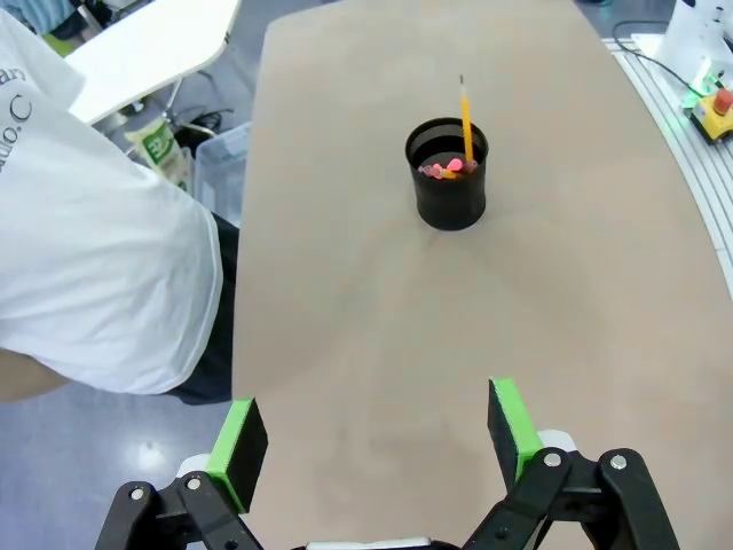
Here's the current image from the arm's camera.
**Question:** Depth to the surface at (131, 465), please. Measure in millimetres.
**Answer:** 1434

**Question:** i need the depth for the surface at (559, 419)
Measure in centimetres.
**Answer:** 36.5

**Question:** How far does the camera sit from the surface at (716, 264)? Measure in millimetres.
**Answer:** 373

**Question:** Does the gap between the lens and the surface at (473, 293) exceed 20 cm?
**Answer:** yes

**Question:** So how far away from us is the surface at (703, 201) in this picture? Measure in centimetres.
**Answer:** 53.3

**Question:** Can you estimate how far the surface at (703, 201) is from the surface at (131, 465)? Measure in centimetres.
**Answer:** 202.3

